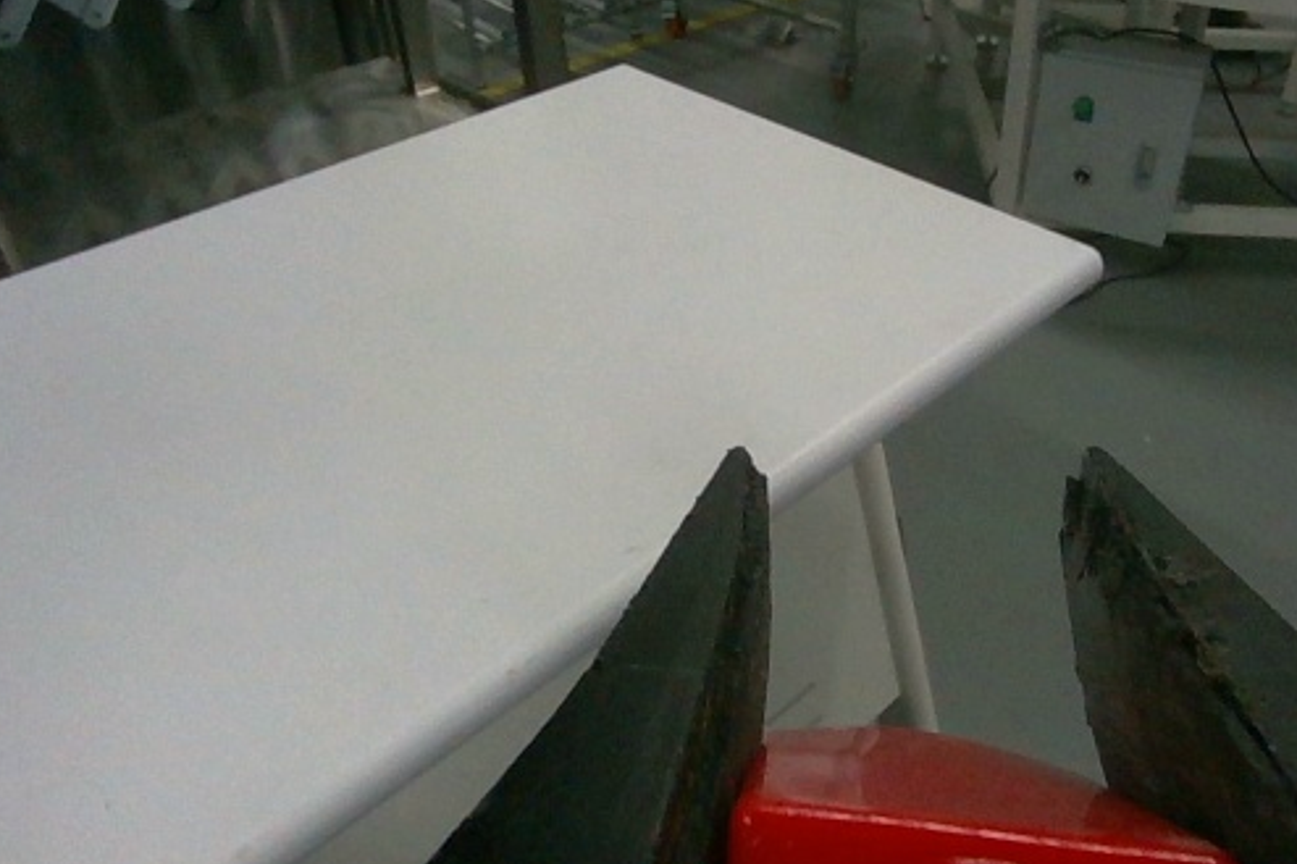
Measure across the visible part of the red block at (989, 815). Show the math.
True size ≈ 2.9 cm
Endpoints: (736, 815), (1151, 815)
Size in the image = 1151 - 736 = 415 px
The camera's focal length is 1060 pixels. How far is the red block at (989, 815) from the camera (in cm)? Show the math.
Depth = focal length × true size / size in the image = 1060 × 2.9 / 415 = 7.4 cm
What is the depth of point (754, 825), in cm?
6.9
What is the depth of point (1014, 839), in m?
0.065
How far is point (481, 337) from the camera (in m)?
0.605
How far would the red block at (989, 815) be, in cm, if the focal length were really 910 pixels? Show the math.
Depth = focal length × true size / size in the image = 910 × 2.9 / 415 = 6.4 cm
